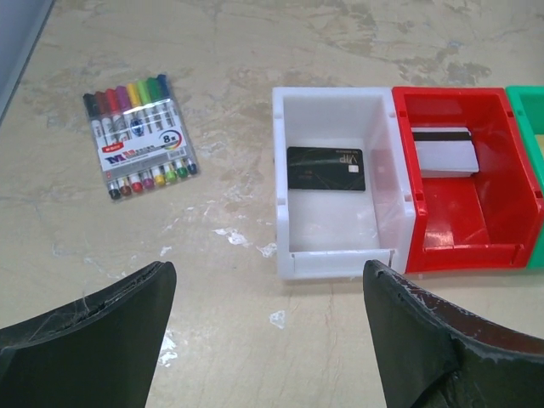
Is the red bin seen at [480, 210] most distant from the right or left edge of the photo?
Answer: left
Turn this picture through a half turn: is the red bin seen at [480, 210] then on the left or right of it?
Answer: left
